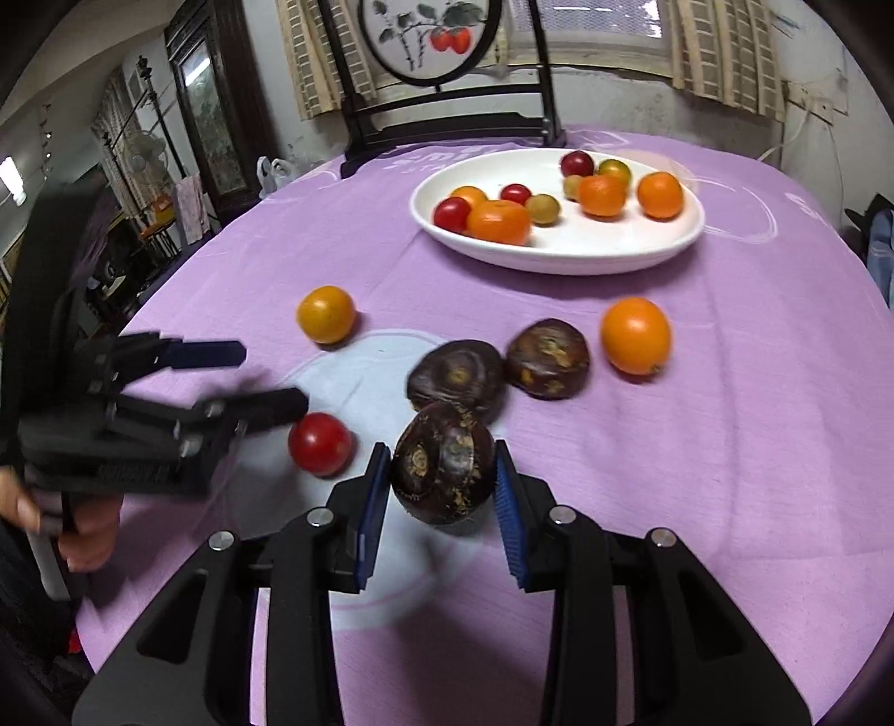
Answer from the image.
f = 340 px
width across the dark mangosteen: 3.7 centimeters
the counter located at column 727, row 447 z distance from camera: 11.7 centimeters
